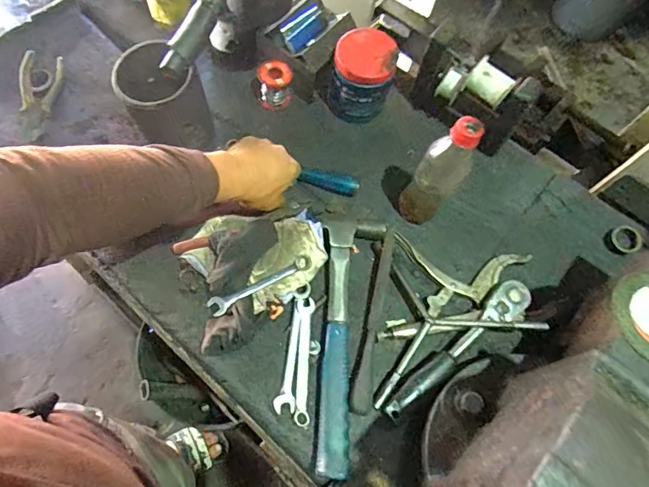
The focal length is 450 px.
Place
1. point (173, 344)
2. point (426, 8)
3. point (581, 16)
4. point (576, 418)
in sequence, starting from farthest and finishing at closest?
1. point (581, 16)
2. point (426, 8)
3. point (173, 344)
4. point (576, 418)

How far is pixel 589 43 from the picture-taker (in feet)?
6.32

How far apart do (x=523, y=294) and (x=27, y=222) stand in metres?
0.55

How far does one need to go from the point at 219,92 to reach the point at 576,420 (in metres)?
0.64

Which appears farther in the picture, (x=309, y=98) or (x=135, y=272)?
(x=309, y=98)

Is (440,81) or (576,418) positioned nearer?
(576,418)

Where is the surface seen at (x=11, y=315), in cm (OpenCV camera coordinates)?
(-85.0, 19.6, 115.9)

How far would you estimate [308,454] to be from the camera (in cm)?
52.8

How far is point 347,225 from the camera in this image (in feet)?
2.08

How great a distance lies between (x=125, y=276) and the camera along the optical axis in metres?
0.59

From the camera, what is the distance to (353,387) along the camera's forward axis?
54.8 cm

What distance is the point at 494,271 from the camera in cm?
64.1

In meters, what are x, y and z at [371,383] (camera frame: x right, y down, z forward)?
(0.056, 0.170, 0.558)

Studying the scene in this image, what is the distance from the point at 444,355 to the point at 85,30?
0.74 m

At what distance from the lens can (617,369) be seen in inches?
16.57

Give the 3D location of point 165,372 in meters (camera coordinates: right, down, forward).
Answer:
(-0.355, 0.287, 0.983)

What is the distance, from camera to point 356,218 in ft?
2.12

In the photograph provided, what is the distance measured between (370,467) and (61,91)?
2.268ft

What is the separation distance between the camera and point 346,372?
1.823 ft

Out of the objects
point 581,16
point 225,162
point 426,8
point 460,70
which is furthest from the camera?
point 581,16

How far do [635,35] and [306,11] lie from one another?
5.980 feet

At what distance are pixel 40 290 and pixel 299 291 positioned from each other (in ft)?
3.15

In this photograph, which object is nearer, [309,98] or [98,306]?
[309,98]
